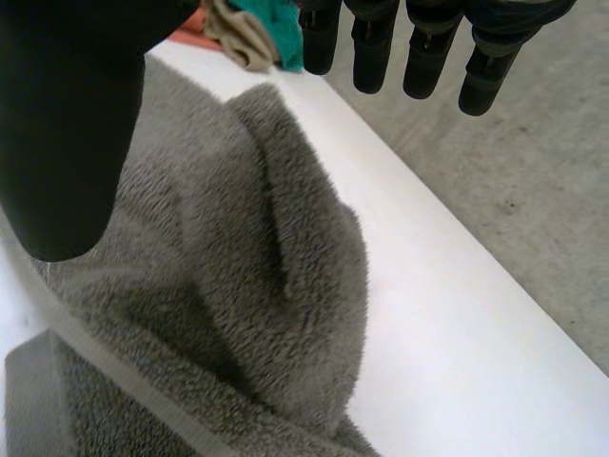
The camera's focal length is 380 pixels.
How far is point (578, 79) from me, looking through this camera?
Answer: Estimated at 525 mm.
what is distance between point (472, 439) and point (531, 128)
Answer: Estimated: 459 mm.
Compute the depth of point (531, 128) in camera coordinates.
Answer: Somewhere near 568 mm.
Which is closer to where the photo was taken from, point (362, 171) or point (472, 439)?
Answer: Point (472, 439), by the look of it.
